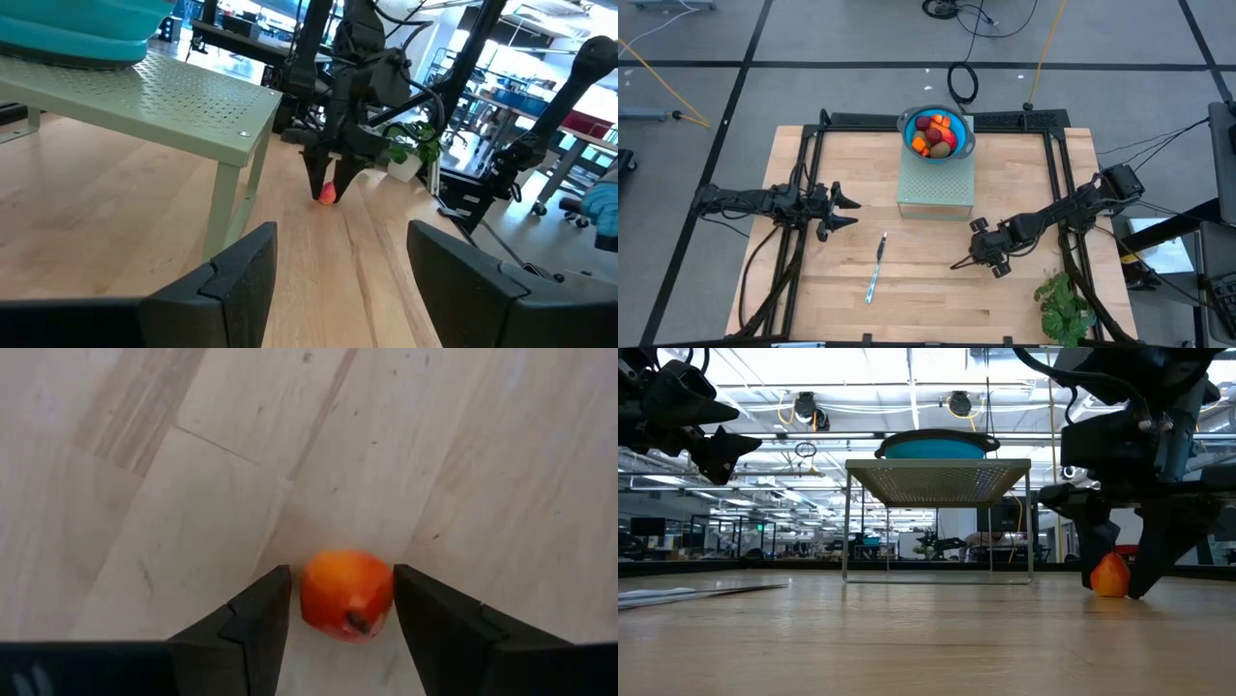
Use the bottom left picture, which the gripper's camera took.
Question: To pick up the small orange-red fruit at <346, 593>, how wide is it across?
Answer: I'd estimate 0.029 metres.

